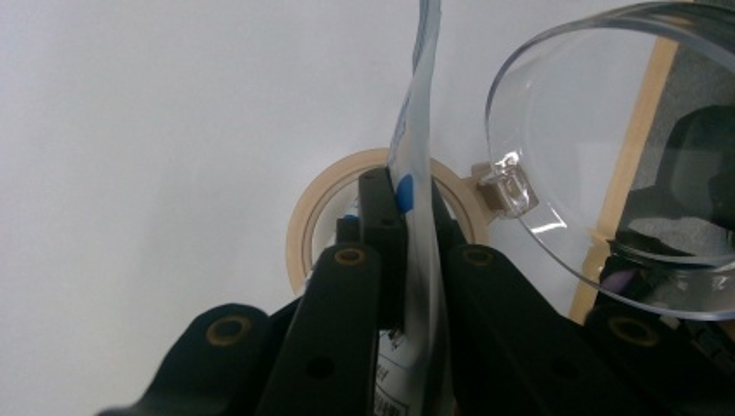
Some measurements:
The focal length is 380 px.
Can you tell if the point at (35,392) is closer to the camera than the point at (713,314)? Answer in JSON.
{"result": false}

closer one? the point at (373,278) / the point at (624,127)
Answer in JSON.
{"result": "point at (373,278)"}

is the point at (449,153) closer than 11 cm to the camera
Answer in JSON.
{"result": false}

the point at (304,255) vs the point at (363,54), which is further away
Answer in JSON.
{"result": "point at (363,54)"}

